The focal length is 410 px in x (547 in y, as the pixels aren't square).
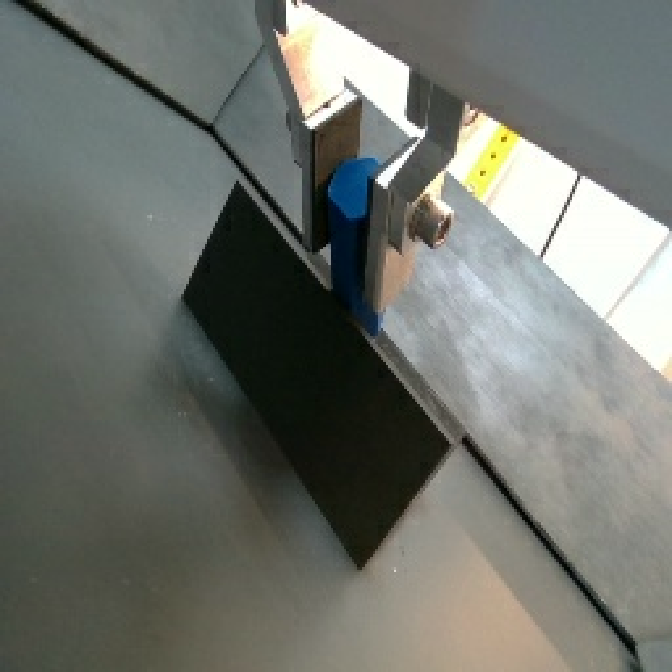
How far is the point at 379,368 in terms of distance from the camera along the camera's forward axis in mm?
146

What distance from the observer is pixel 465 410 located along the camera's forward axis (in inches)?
14.32

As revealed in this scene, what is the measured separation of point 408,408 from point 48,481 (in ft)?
0.34

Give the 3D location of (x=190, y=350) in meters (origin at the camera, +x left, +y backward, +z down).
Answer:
(0.056, -0.166, 0.004)

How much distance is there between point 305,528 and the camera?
14.2 centimetres

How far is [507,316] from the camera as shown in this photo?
41.1 cm

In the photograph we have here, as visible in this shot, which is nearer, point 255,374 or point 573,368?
point 255,374

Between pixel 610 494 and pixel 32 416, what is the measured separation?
401mm

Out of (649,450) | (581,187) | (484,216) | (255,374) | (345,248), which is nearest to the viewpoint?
(345,248)

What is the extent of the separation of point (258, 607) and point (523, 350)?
1.170 ft

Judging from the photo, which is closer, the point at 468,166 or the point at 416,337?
the point at 416,337

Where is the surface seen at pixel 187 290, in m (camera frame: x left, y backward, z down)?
(0.064, -0.188, -0.017)

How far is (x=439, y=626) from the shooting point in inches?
6.22

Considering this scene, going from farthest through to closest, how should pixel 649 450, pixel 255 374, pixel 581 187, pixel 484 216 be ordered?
pixel 581 187 → pixel 484 216 → pixel 649 450 → pixel 255 374

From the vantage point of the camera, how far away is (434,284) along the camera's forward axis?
0.42 metres

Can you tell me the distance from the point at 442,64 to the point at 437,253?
37.9 cm

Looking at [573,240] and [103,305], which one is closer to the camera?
[103,305]

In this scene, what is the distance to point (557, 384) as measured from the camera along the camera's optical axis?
0.38 m

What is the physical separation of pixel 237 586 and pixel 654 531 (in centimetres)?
37.1

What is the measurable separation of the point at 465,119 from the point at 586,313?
15.93 inches

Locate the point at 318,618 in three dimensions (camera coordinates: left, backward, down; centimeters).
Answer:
(0.3, -12.0, 6.1)

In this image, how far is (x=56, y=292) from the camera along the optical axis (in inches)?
5.29

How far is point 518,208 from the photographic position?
535 mm
